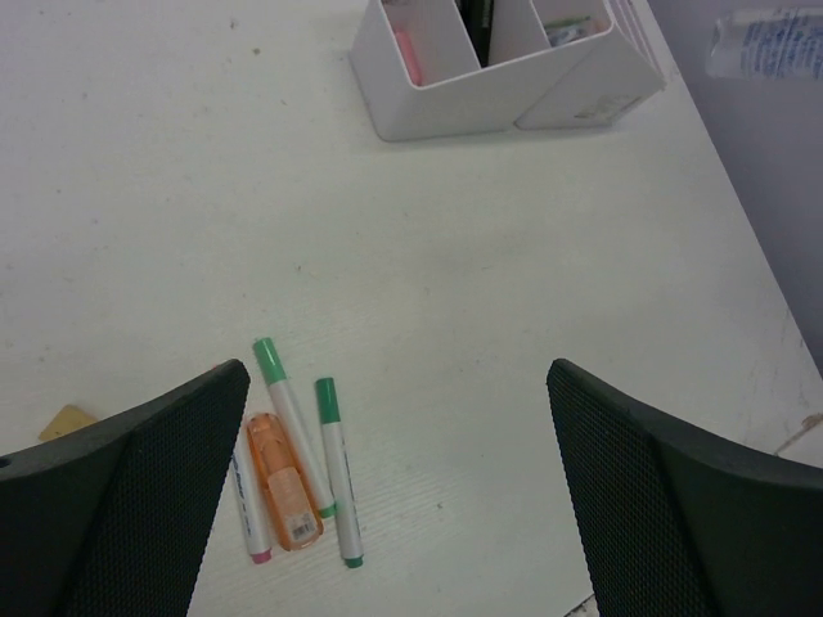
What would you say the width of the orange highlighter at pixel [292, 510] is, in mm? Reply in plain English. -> The width across the orange highlighter at pixel [292, 510] works out to 23 millimeters.
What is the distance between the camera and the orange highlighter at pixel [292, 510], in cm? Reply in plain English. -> The orange highlighter at pixel [292, 510] is at a depth of 30.4 centimeters.
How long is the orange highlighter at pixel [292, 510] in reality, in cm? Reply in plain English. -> Measured end to end, the orange highlighter at pixel [292, 510] is approximately 8.5 centimeters.
